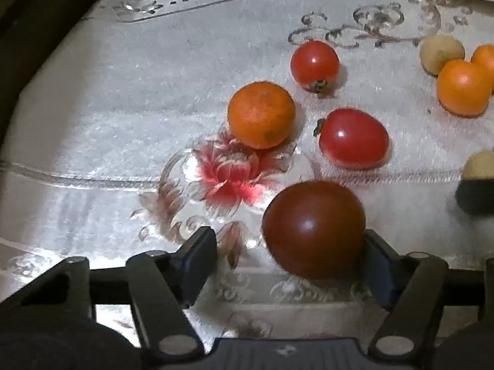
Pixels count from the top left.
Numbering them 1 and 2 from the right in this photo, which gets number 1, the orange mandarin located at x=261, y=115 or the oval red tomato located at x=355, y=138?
the oval red tomato
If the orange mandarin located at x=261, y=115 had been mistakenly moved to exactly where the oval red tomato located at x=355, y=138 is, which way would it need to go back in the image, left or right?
left
